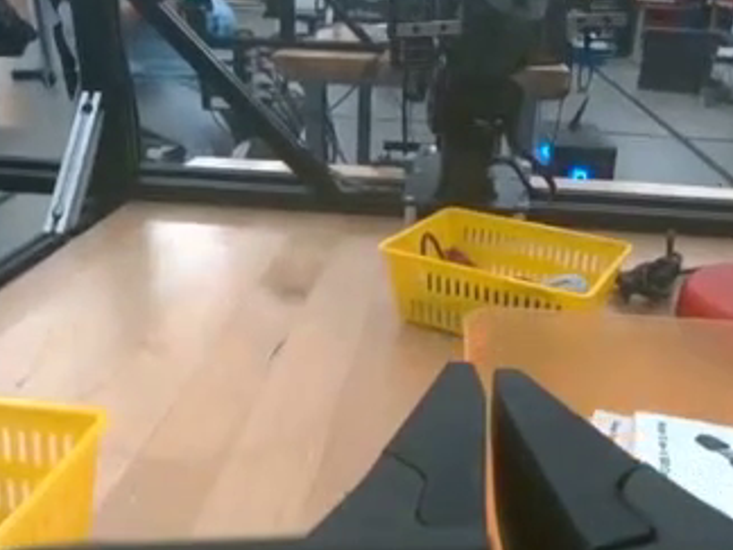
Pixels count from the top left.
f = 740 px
Q: Given 3 metres, is the spot at pixel [716, 102] nearer the camera than that?
A: No
Q: Depth reading at the spot at pixel [157, 476]?
A: 0.371 metres, roughly.
Q: Compute the depth of the spot at pixel [625, 444] in camera coordinates.
A: It's about 0.359 metres away.
Q: At what distance from the camera does the spot at pixel [236, 390] appear?
A: Somewhere near 0.447 metres.
Q: What's the spatial distance between the spot at pixel [220, 164] and the spot at pixel [716, 102]?
A: Straight line: 4.381 metres.
